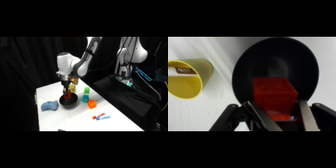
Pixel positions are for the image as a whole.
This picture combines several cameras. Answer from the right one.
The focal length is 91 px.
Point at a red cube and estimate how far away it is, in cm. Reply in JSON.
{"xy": [274, 94], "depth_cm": 10.9}
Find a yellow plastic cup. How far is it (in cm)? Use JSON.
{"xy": [188, 79], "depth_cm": 23.7}
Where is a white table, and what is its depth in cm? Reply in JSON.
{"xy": [213, 112], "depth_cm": 30.1}
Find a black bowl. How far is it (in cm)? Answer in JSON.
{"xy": [243, 71], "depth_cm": 21.8}
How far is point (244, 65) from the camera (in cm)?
21.3
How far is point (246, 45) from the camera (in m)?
0.218
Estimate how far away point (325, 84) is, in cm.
25.2
